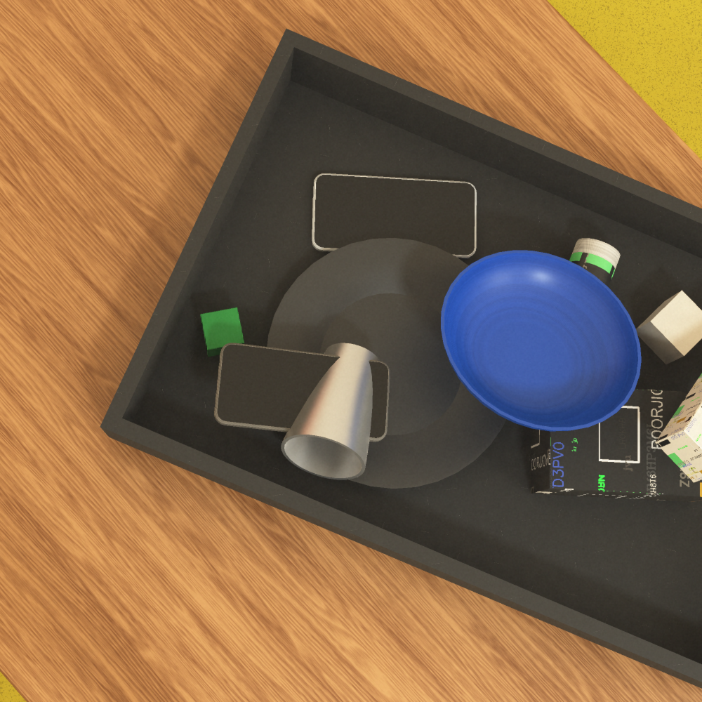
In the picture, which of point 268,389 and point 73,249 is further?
point 73,249

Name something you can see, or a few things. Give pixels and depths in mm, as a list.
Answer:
- box (614, 455): 1013 mm
- block (221, 329): 1029 mm

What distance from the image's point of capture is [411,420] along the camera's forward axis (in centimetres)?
106.2

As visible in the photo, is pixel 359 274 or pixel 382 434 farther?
pixel 359 274

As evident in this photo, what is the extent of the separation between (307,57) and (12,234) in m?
0.318

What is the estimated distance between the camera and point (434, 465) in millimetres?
1044

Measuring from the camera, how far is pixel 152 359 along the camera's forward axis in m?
0.999

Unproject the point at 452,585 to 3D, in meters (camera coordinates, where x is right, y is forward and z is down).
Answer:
(0.092, 1.043, 0.213)

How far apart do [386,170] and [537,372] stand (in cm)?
25.2

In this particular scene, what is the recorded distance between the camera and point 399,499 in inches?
41.35

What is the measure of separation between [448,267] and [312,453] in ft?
0.725

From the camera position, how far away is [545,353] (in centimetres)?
103.0

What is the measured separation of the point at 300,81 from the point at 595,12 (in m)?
1.044

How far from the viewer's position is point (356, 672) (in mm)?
1020

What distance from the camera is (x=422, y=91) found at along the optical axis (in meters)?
1.052

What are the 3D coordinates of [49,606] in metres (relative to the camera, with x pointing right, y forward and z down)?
(-0.264, 1.003, 0.224)

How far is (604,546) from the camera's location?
41.80 inches
